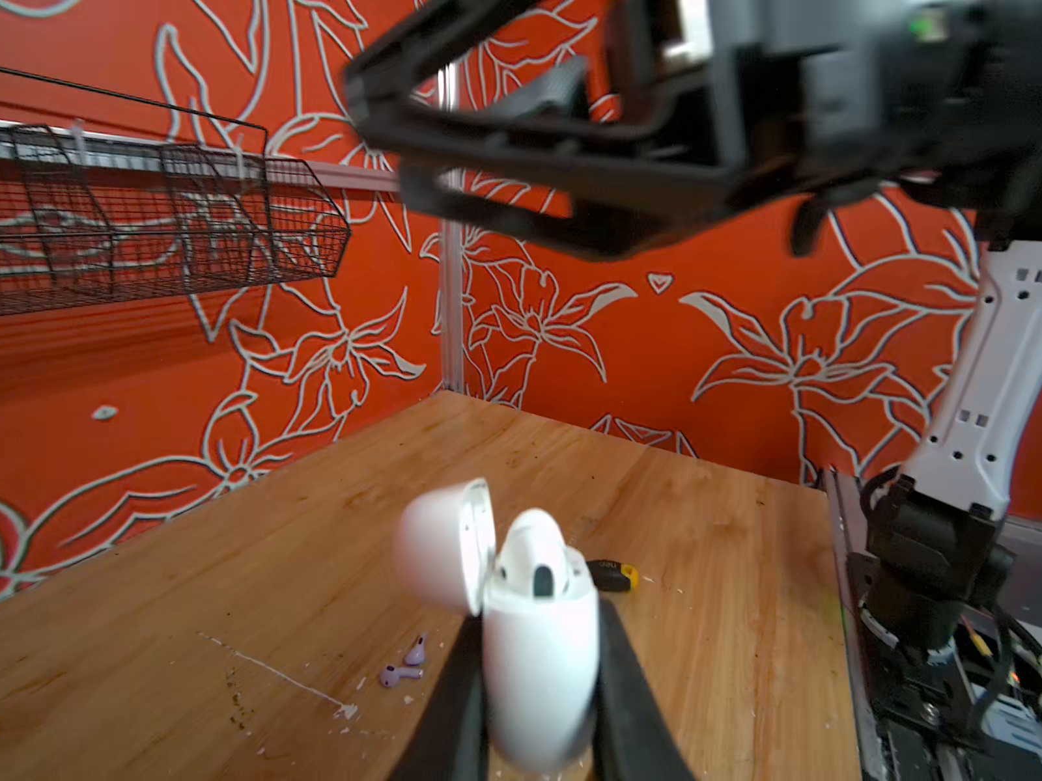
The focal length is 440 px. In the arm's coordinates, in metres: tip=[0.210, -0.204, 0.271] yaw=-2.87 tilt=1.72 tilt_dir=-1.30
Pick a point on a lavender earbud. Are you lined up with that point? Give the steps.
Lavender earbud: pixel (415, 657)
Spot straight below the gripper: (532, 628)
Offset right in the picture: about -0.096 m
Offset up in the picture: about 0.211 m (measured parallel to the ground, though from here the point appears below the landing spot)
Picture right, in the arm's axes = (cos(yaw), sin(yaw)) = (cos(-2.87), sin(-2.87)) = (-0.963, -0.268)
Picture up, in the arm's axes = (-sin(yaw), cos(yaw)) = (0.268, -0.963)
Move = offset right * picture right + offset up * picture up = -0.096 * (-0.963, -0.268) + 0.211 * (0.268, -0.963) = (0.149, -0.177) m
Goal = tip + move = (0.210, -0.204) + (0.149, -0.177) = (0.359, -0.381) m
Length of the move = sqrt(0.149^2 + (-0.177)^2) = 0.231 m
Lined up (within 0.02 m)? 0.231 >= 0.02, so no
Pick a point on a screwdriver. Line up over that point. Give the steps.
Screwdriver: pixel (614, 576)
Spot straight below the gripper: (532, 628)
Offset right in the picture: about 0.089 m
Offset up in the picture: about 0.289 m
Picture right, in the arm's axes = (cos(yaw), sin(yaw)) = (cos(-2.87), sin(-2.87)) = (-0.963, -0.268)
Picture up, in the arm's axes = (-sin(yaw), cos(yaw)) = (0.268, -0.963)
Move = offset right * picture right + offset up * picture up = 0.089 * (-0.963, -0.268) + 0.289 * (0.268, -0.963) = (-0.008, -0.302) m
Goal = tip + move = (0.210, -0.204) + (-0.008, -0.302) = (0.202, -0.506) m
Length of the move = sqrt((-0.008)^2 + (-0.302)^2) = 0.302 m
Lined up before moving (within 0.02 m)? 0.302 >= 0.02, so no
